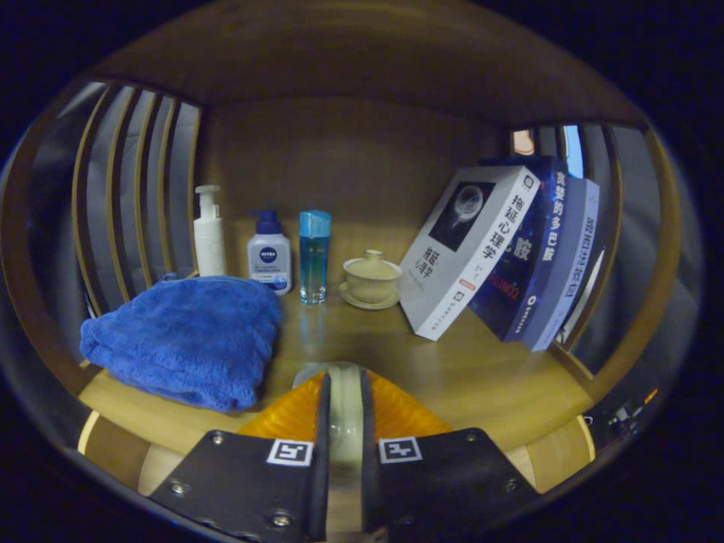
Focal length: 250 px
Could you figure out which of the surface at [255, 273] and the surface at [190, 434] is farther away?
The surface at [255, 273].
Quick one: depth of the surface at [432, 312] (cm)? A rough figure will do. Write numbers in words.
Twenty-six centimetres.
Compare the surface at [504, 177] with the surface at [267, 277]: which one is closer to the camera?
The surface at [504, 177].
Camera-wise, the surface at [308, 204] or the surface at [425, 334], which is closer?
The surface at [425, 334].
